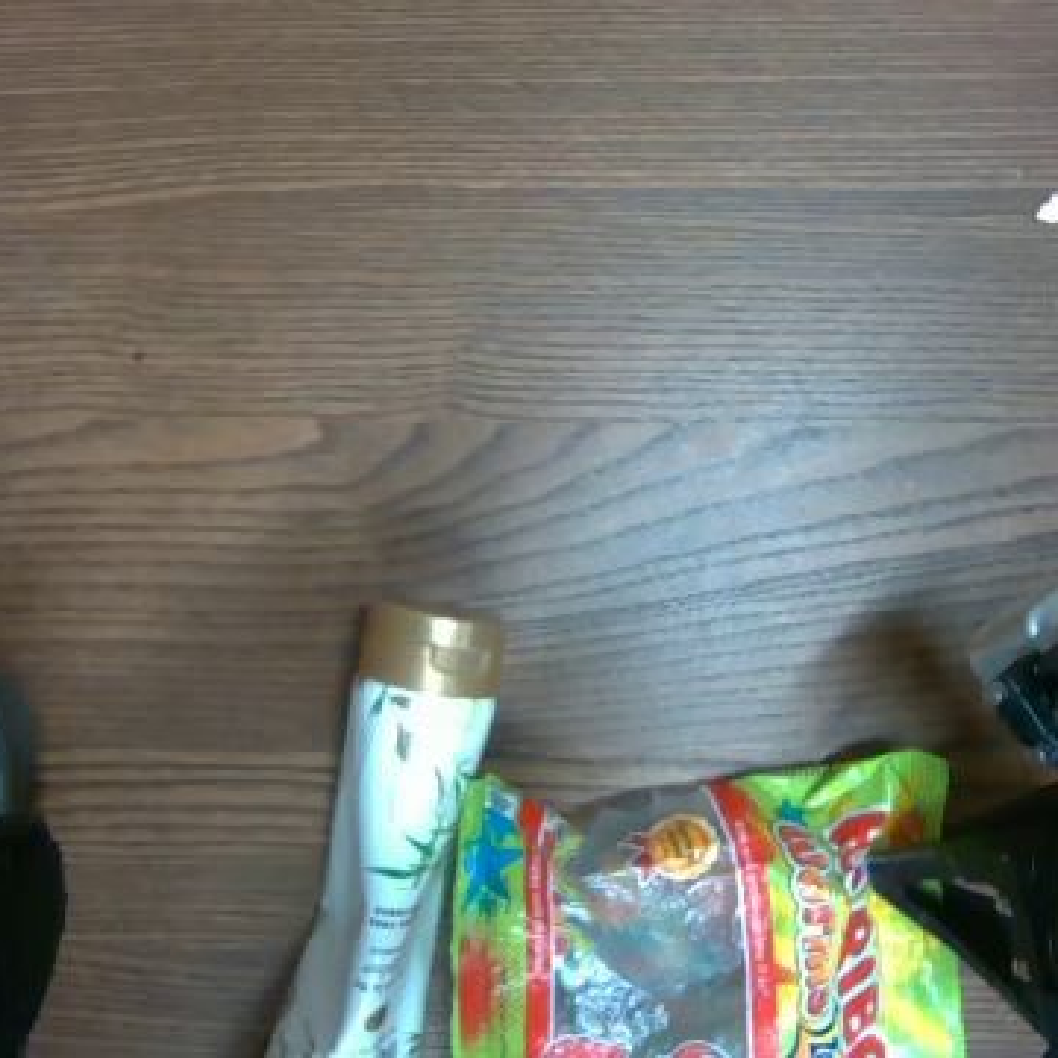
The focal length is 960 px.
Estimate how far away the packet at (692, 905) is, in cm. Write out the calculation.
Physical size ≈ 14.7 cm
Edges: (454, 905), (891, 905)
Size in the image = 891 - 454 = 437 px
Distance = focal length × physical size / size in the image = 960 × 14.7 / 437 = 32.3 cm
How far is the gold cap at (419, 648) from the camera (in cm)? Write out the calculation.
Physical size ≈ 4.6 cm
Edges: (361, 640), (501, 661)
Size in the image = √((501 - 361)² + (661 - 640)²) = 142 px
Distance = focal length × physical size / size in the image = 960 × 4.6 / 142 = 31.1 cm
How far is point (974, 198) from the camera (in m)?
0.363
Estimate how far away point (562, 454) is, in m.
0.356
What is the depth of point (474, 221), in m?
0.361
